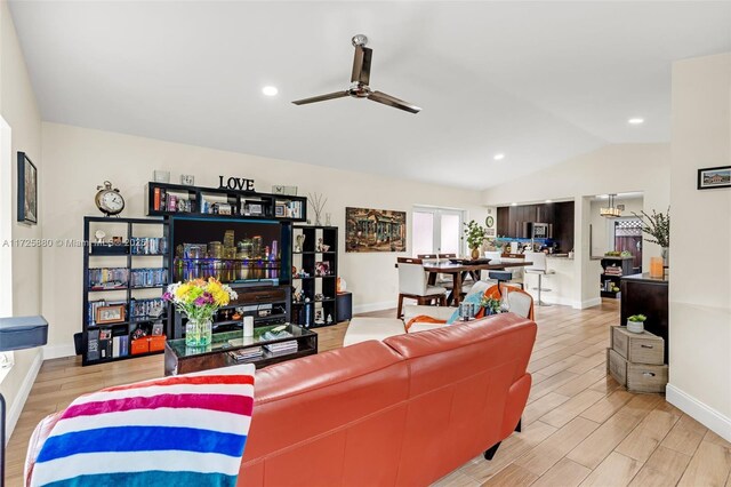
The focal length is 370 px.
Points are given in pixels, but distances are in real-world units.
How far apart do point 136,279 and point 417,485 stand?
12.0ft

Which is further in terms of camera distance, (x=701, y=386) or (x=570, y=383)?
(x=570, y=383)

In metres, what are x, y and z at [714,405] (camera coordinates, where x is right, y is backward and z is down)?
(2.38, -2.52, 1.10)

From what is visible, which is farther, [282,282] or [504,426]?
[282,282]

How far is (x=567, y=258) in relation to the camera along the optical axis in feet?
22.9

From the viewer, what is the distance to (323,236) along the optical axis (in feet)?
18.5

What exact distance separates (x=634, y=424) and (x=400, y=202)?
4818mm

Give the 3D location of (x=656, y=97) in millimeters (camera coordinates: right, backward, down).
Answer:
(3038, -3865, -1522)

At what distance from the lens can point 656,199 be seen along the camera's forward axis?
231 inches

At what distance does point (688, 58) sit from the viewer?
2.78 meters

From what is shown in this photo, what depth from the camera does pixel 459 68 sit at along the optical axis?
343 centimetres

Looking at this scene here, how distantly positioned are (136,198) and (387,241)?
152 inches

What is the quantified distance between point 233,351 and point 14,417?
141 centimetres

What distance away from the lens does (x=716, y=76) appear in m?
2.63

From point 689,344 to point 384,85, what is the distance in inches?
131

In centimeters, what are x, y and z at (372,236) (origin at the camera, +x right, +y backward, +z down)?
(13, -634, -13)

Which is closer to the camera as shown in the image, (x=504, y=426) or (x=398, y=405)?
(x=398, y=405)

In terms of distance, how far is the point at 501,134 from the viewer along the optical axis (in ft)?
17.2

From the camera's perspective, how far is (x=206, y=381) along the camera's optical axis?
0.92m

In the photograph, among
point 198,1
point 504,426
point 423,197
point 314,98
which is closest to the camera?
point 504,426

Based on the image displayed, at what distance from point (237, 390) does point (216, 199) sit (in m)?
4.14

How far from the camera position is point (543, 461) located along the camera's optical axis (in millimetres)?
2109

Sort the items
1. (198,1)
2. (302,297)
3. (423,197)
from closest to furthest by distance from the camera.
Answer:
(198,1), (302,297), (423,197)
